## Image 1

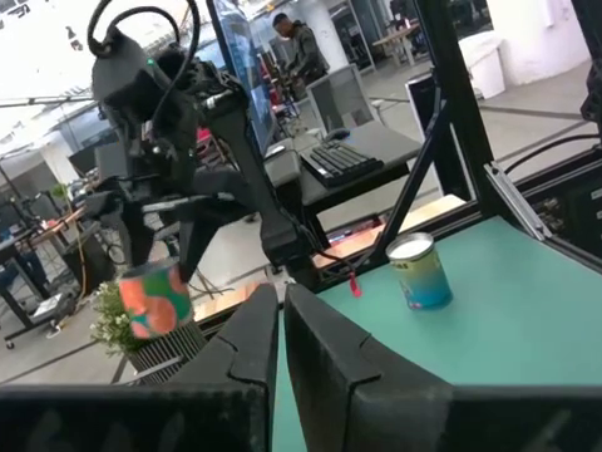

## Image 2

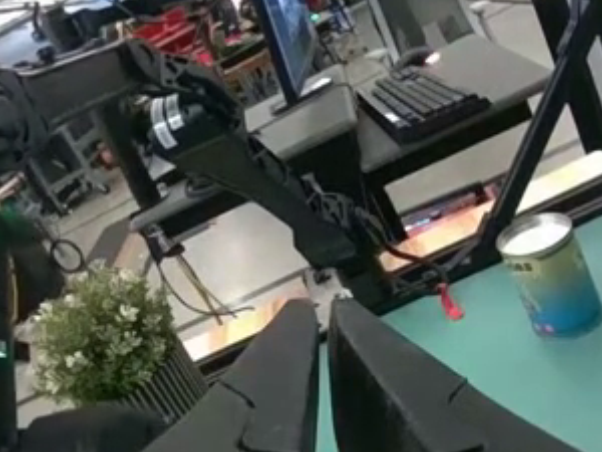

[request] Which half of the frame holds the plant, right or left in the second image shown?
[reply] left
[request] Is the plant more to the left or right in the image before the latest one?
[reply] left
